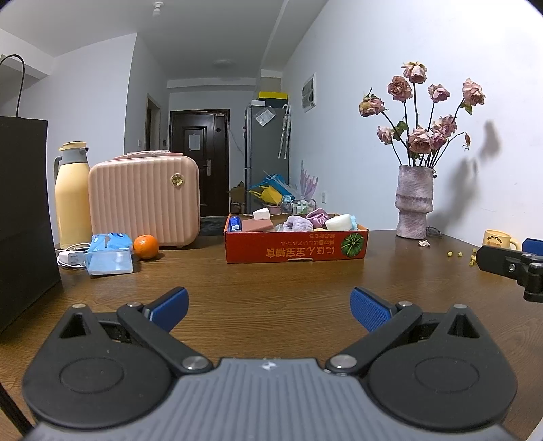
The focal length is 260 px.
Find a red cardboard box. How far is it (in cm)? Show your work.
Location: (283, 245)
Edge pixels: (224, 238), (367, 238)
Span in the image = 367 − 224 = 143 px
Physical span ≈ 32.3 cm
Depth = focal length × physical span ÷ span in the image = 260 × 32.3 ÷ 143 = 58.7 cm
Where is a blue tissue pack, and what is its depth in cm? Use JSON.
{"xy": [108, 254], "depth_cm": 43.0}
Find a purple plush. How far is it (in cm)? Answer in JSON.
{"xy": [295, 222], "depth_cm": 59.2}
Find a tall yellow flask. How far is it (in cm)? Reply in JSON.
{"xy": [72, 169], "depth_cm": 53.5}
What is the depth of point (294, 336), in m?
0.297
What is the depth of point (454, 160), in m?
0.738
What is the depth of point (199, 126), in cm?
448.1
